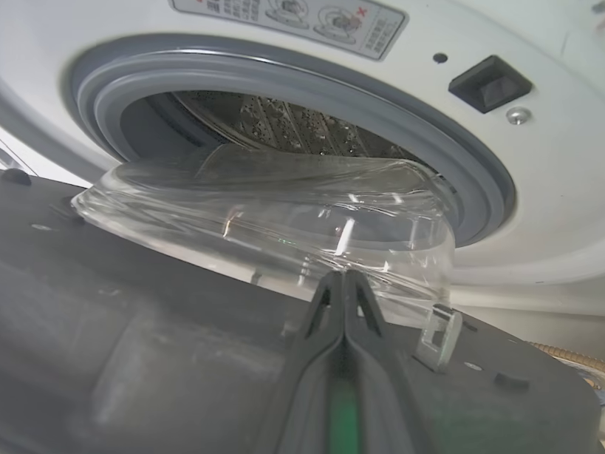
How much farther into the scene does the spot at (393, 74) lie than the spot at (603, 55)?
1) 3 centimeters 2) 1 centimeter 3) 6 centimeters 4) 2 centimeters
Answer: 3
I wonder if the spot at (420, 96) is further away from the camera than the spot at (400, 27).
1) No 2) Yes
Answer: 2
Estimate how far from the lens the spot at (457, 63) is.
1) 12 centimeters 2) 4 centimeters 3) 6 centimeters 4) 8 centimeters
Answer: 1
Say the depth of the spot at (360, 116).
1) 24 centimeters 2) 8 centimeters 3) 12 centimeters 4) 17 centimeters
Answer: 4
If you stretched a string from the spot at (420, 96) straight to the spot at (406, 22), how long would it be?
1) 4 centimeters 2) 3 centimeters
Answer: 1
